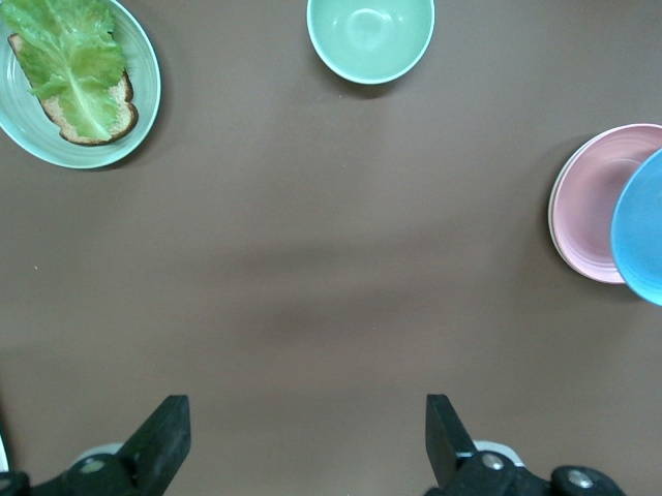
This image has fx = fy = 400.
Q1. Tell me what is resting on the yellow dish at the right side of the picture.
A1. That dish is pink, not yellow; a blue dish overlaps it.

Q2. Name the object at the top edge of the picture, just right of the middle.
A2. An empty mint green bowl

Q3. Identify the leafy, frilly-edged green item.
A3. It is a piece of lettuce, or something made to look like it.

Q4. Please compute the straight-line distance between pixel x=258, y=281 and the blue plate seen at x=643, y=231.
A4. The Euclidean distance from pixel x=258, y=281 to the blue plate seen at x=643, y=231 measures 44.8 cm.

